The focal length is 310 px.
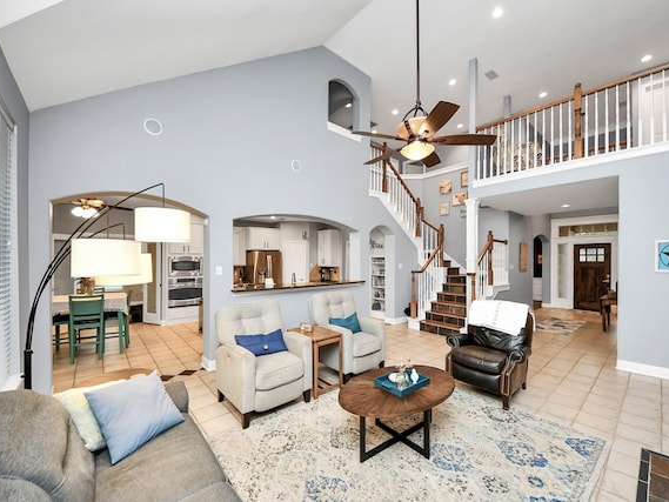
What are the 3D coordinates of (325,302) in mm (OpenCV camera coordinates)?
(-115, 676, 3996)

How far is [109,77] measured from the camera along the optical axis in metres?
3.00

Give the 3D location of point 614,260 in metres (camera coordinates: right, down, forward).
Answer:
(7.25, 0.25, 7.68)

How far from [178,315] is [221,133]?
442 cm

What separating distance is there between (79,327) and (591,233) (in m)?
11.4

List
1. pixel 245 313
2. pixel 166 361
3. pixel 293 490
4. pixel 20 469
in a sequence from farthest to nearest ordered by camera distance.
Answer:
1. pixel 166 361
2. pixel 245 313
3. pixel 293 490
4. pixel 20 469

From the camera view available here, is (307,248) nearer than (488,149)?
No

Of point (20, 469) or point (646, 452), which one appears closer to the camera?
point (20, 469)

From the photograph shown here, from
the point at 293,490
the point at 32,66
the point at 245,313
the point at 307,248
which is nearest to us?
the point at 293,490

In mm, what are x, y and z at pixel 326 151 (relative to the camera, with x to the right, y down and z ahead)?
(-133, -1736, 5337)

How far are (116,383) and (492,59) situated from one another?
274 inches

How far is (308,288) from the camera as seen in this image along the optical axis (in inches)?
198

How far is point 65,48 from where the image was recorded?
2302 mm

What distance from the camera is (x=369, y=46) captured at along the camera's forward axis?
5428 mm

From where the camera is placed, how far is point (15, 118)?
2494mm

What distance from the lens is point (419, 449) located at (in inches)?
88.5

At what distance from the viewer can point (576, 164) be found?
4.18 metres

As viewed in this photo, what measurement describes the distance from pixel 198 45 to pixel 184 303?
5.26 metres

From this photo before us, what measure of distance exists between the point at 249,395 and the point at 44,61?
9.97ft

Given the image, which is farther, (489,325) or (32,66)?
(489,325)

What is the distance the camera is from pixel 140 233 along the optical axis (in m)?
2.21

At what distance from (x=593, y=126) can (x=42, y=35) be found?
33.1 feet

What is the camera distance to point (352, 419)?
276 cm
